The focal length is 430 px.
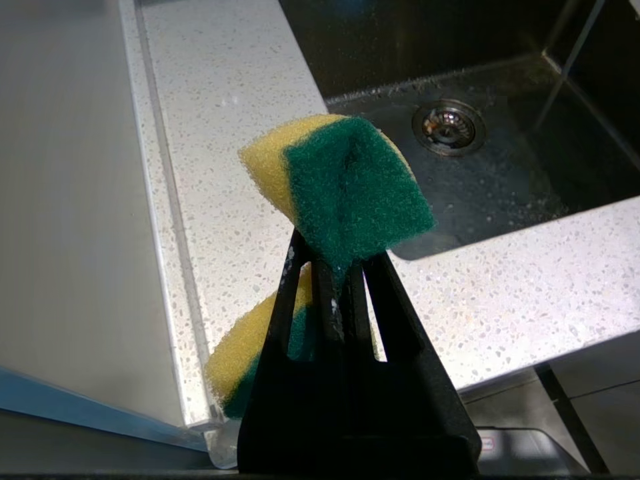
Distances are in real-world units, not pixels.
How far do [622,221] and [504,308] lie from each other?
0.136 meters

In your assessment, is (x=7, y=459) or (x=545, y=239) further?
(x=545, y=239)

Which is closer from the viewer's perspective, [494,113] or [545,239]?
[545,239]

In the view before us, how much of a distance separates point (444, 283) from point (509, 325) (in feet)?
0.181

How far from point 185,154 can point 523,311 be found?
312 mm

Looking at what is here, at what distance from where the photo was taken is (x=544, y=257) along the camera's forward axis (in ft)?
1.157

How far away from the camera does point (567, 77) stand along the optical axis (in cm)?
75.8

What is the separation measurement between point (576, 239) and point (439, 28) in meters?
0.453

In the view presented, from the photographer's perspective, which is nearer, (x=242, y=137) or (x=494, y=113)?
(x=242, y=137)

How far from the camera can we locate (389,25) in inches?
25.30

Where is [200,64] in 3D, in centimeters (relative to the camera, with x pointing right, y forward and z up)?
(-12.7, 44.8, 18.6)

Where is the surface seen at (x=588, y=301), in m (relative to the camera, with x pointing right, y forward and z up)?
(0.202, 0.336, -0.047)

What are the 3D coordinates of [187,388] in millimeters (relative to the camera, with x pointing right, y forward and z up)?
(-80, 252, -89)

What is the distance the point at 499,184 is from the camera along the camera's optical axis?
653 millimetres

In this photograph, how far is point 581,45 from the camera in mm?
717

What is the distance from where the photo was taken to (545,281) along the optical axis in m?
0.343

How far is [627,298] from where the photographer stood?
0.338m

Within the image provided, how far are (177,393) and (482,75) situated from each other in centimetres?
73.1

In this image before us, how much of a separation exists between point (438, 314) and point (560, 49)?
2.170 feet

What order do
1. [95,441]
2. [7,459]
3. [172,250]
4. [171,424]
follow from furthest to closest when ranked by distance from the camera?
[172,250] → [171,424] → [95,441] → [7,459]

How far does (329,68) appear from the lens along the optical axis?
0.673 meters

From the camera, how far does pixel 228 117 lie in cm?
41.4

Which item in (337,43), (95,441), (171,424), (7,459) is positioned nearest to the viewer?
(7,459)
